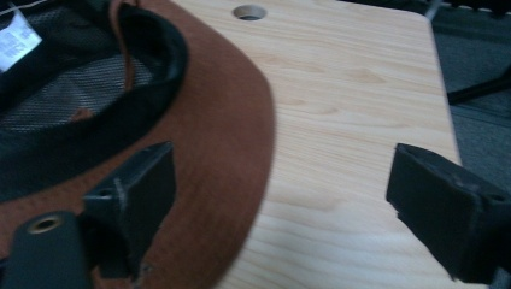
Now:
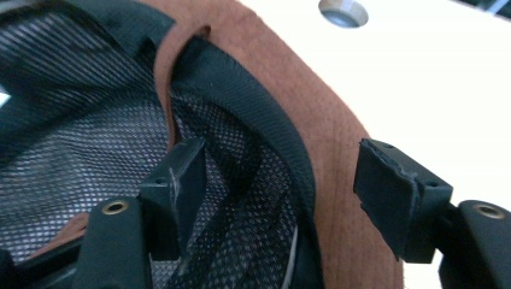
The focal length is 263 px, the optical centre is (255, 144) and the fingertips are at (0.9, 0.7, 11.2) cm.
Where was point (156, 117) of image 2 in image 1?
[122, 61]
